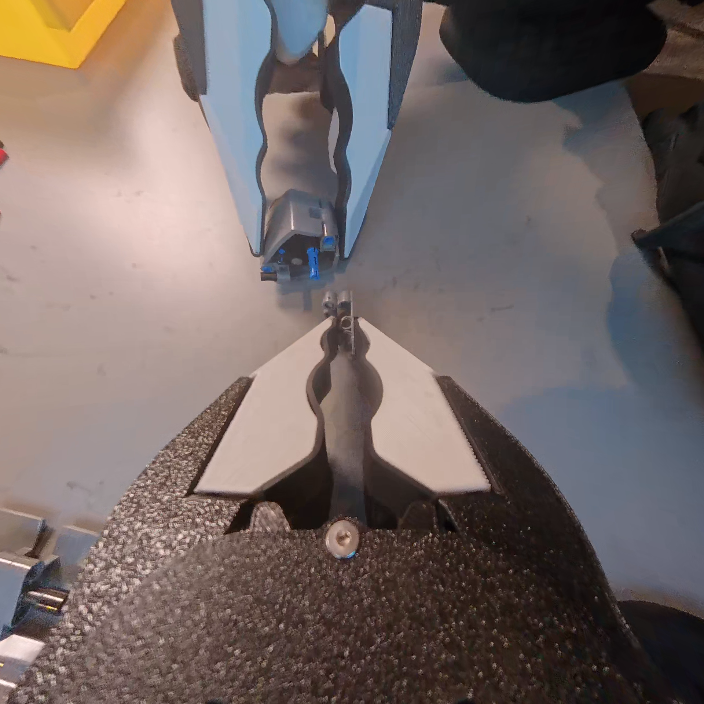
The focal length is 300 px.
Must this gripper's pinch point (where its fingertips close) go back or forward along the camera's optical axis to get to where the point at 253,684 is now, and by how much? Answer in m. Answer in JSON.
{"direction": "back", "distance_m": 0.115}

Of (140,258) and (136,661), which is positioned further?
(140,258)

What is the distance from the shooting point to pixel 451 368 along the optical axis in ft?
0.536

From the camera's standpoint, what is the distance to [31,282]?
16.6 cm

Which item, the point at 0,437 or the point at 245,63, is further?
the point at 0,437

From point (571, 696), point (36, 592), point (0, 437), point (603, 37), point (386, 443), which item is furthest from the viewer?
point (603, 37)

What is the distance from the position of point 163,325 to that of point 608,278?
0.268 m

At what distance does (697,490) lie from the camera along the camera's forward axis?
148 millimetres

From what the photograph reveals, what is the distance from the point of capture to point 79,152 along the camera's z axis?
0.196 m

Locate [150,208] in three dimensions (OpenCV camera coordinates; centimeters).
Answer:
(-12.7, -9.0, 18.6)

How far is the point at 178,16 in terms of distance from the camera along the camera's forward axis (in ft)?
0.352

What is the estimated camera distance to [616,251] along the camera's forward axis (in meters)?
0.193

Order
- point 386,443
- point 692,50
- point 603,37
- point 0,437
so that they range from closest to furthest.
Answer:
1. point 386,443
2. point 0,437
3. point 603,37
4. point 692,50

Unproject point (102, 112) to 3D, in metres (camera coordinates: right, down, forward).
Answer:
(-0.176, -0.169, 0.209)

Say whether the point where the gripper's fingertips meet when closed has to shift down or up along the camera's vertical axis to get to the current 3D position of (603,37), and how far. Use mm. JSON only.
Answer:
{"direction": "up", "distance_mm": 230}

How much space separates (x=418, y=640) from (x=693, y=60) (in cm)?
188.2

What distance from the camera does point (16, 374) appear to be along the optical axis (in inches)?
5.90

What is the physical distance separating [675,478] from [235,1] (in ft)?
0.943

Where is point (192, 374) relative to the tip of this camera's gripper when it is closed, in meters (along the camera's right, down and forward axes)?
(-0.084, 0.026, 0.002)

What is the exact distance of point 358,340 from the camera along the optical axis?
128mm

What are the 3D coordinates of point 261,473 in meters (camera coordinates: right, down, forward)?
(-0.021, 0.028, 0.067)

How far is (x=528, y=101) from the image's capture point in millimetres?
234

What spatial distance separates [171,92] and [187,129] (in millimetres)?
42

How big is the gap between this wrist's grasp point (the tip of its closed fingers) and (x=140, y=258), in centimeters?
13.3

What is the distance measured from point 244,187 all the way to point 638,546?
24.8cm

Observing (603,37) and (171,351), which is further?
(603,37)

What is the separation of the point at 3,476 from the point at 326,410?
15.0 centimetres
